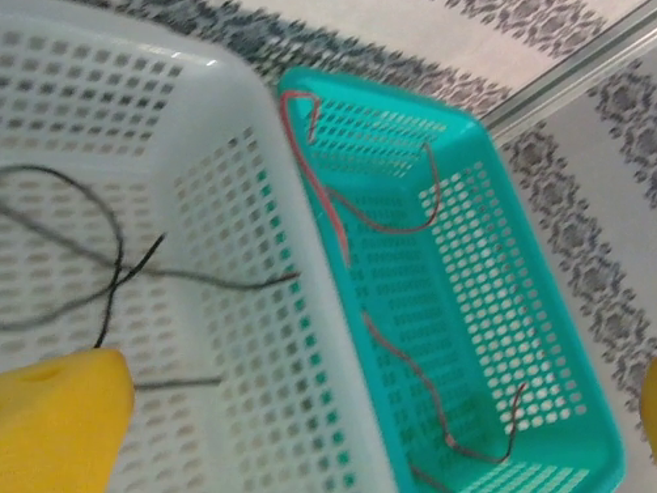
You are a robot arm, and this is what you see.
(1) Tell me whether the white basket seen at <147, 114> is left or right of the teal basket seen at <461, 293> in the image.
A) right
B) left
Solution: B
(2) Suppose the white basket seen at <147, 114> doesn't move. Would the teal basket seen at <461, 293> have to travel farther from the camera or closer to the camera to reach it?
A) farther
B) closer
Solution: B
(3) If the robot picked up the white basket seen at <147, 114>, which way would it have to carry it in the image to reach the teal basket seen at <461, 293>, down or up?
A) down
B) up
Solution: A
